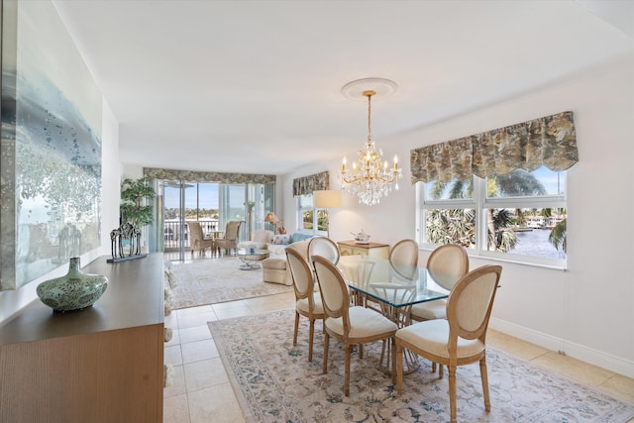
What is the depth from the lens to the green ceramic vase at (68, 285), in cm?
129.1
